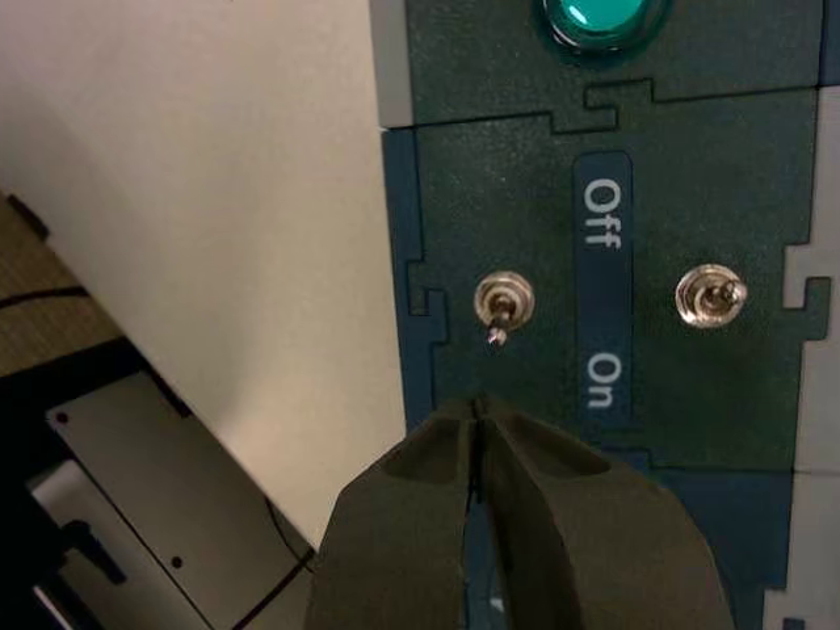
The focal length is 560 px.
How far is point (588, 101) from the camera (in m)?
0.150
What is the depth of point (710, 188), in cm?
14.7
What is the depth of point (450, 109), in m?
0.159
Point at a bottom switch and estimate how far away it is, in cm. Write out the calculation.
Location: (504, 302)
Endpoints: (491, 273), (516, 329)
Apparent span = √((516 - 491)² + (329 - 273)²) = 61 px
True span ≈ 1.8 cm
Distance = focal length · true span / apparent span = 560 · 1.8 / 61 = 16.5 cm
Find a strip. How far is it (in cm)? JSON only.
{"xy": [605, 290], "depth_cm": 15.8}
